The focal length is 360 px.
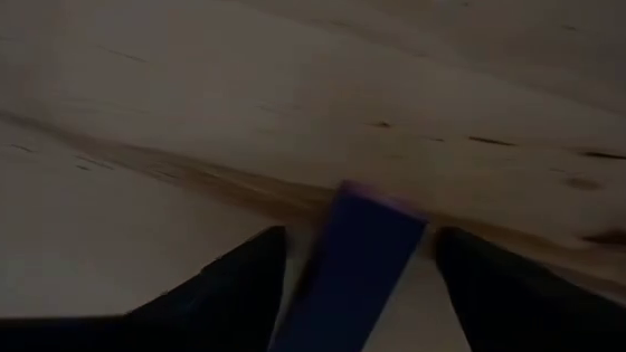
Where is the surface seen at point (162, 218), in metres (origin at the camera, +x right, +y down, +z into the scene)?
(-0.045, 0.013, 0.111)

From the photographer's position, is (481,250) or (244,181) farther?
(244,181)

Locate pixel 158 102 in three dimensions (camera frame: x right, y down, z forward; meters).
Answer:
(-0.043, -0.021, 0.103)

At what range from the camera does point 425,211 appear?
10.1cm

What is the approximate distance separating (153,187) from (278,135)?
0.041 metres

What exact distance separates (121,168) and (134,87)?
0.95 inches

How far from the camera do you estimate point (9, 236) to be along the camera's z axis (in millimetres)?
119

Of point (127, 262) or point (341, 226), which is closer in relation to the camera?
point (341, 226)

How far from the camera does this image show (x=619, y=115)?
0.089 meters

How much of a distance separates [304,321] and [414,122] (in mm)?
61

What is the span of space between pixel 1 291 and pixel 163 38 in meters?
0.101

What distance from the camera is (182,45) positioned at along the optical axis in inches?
3.90

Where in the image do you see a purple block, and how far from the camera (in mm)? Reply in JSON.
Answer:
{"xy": [356, 269], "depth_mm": 95}

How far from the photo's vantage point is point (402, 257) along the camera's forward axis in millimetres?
93

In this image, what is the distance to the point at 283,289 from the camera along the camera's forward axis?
10.6 centimetres

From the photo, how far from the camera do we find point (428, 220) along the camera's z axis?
0.101m

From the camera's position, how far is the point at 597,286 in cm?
10.0
